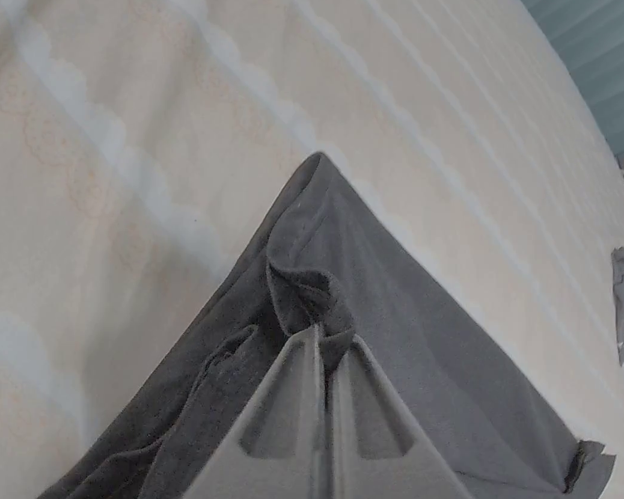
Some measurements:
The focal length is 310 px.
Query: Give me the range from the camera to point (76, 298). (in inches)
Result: 3.7 in
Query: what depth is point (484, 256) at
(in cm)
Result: 22.0 cm
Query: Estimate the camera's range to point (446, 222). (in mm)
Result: 201 mm
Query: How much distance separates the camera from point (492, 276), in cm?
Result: 22.1 cm
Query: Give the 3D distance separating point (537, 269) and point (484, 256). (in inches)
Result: 4.0 in
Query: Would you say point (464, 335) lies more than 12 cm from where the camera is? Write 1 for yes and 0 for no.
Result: 1
